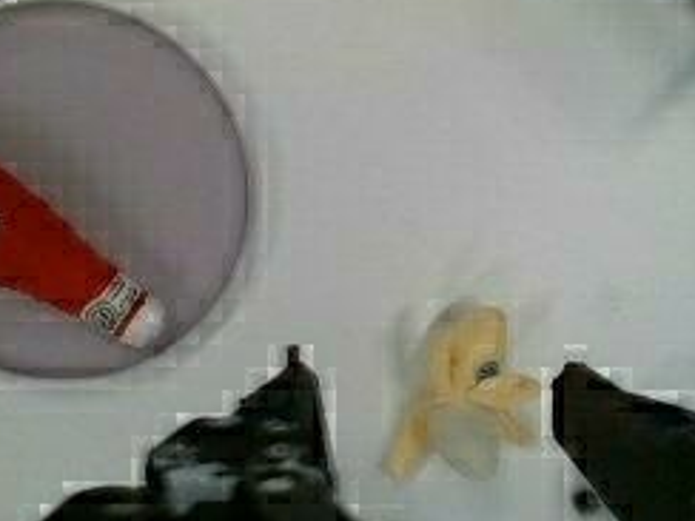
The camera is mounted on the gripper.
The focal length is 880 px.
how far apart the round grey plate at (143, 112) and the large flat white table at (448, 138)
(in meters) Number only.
0.211
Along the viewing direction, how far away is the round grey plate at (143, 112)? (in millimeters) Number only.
589
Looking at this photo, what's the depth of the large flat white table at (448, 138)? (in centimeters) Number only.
61.4
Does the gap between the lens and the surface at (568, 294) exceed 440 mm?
yep
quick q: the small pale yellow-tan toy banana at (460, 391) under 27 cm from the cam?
nope
